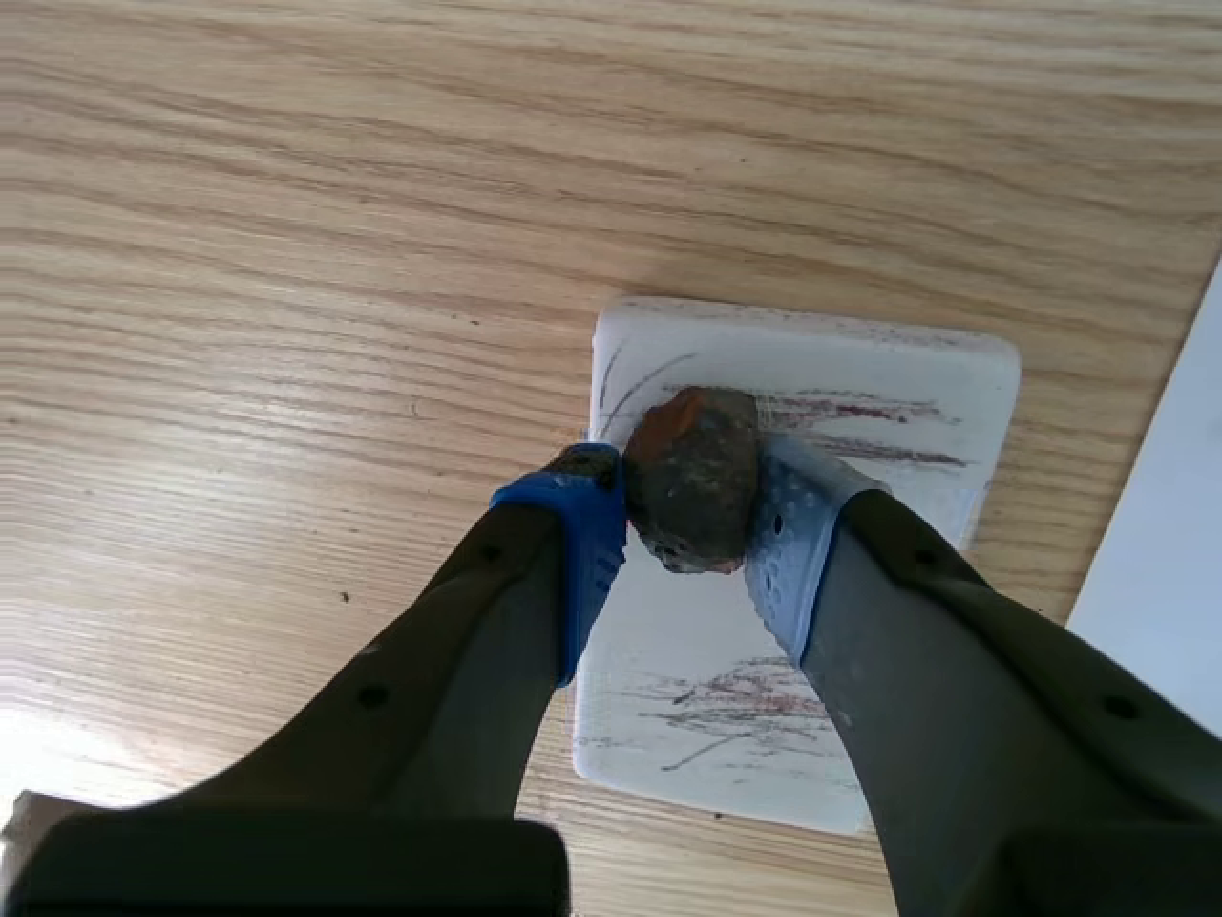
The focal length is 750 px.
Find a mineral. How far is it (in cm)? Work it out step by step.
Position in the image: (692, 476)
Endpoints: (627, 479), (757, 479)
Size in pixels = 757 - 627 = 130 px
Real size: about 2.2 cm
Depth = focal length * real size / size in pixels = 750 * 2.2 / 130 = 12.7 cm
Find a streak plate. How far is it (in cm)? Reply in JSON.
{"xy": [896, 383], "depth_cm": 10.7}
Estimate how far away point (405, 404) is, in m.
0.138
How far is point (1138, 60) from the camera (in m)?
0.095
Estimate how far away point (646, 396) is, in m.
0.116
